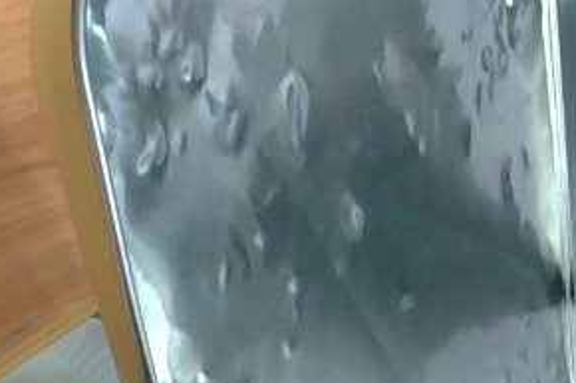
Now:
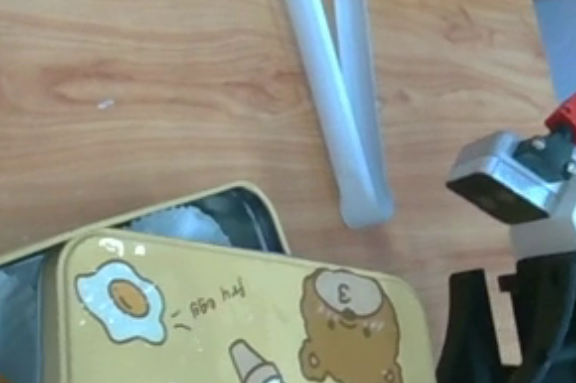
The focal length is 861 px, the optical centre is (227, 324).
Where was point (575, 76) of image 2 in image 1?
out of view
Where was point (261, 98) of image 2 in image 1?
hidden
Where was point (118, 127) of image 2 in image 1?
out of view
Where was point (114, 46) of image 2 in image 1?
out of view
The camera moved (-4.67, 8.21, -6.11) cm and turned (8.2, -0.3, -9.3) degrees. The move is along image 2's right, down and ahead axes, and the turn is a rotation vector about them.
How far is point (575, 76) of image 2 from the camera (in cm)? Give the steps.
In image 1: out of view, so can't triangulate
Depth ≈ 81.5 cm
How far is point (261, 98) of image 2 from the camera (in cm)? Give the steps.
In image 1: hidden, so can't triangulate
Depth ≈ 46.0 cm
